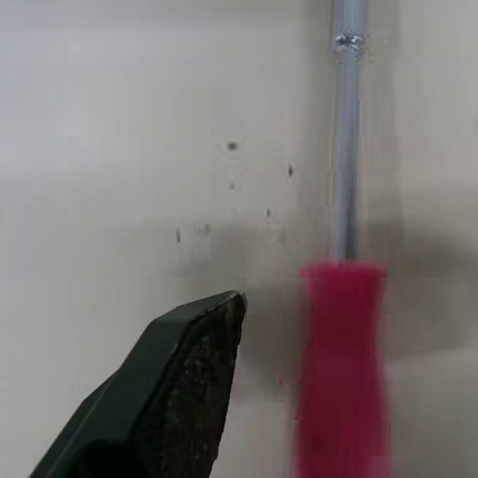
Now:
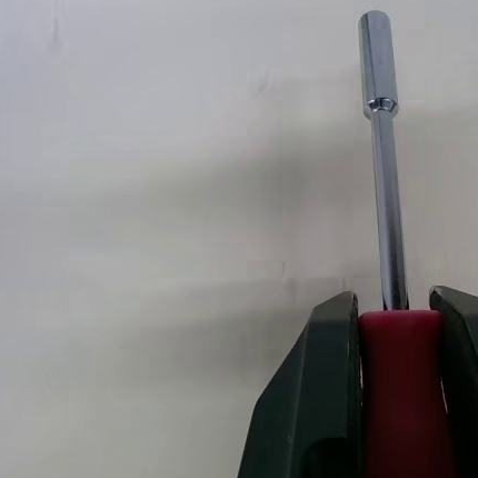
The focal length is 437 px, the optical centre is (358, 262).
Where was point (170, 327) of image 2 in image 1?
[102, 184]
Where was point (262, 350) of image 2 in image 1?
[215, 218]
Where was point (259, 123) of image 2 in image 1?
out of view
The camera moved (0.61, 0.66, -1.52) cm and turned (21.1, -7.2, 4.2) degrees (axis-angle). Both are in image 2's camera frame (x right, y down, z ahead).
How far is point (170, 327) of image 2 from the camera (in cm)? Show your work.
Match in image 1: (102, 184)
Lens distortion: too large to triangulate
Estimated depth: about 12.9 cm
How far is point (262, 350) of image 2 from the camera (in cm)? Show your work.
Match in image 1: (215, 218)
Lens distortion: small
Corrected for the turn = (215, 218) rotated by (-21.1, 7.2, -4.2) degrees = (273, 390)
Parallax in y = 390 - 350 = 40 px
Pixels from centre = 390 - 262 = 128 px
Depth = (focal length * move down - pixels from centre * move ahead) / parallax = (437 * 0.66 - 128 * (-1.52)) / 40 = (288.42 - (-194.56)) / 40 = 482.98 / 40 = 12.1 cm
